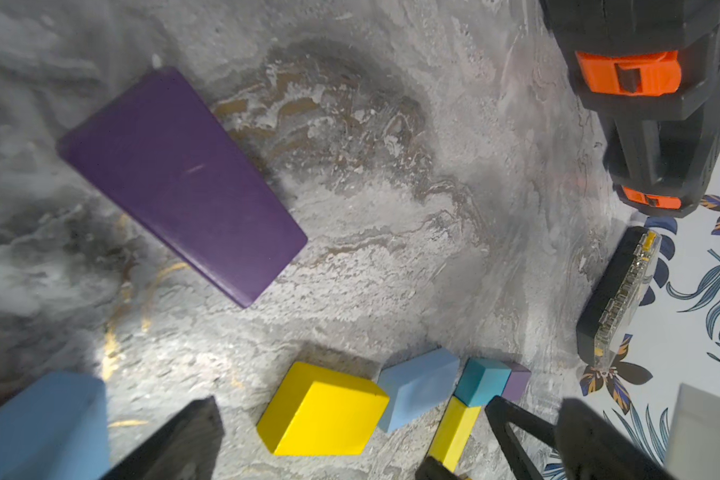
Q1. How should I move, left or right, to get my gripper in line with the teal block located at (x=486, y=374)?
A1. right

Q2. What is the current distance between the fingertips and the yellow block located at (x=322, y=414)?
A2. 6.6 cm

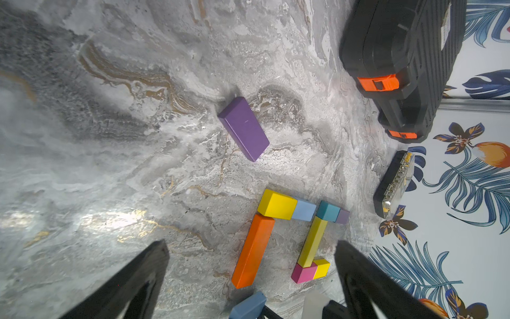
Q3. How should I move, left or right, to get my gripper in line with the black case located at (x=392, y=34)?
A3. right

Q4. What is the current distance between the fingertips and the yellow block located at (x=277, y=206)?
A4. 14.6 cm

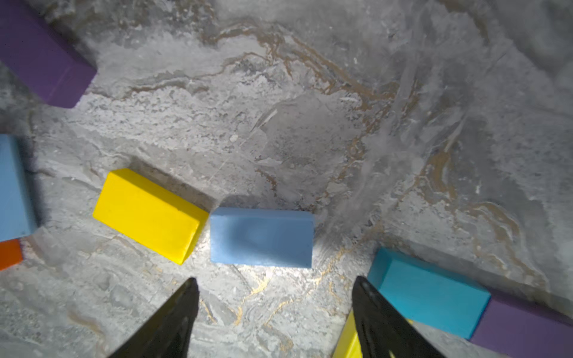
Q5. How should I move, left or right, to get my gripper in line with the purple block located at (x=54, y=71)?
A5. left

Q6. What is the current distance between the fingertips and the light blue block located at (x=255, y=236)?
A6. 3.0 cm

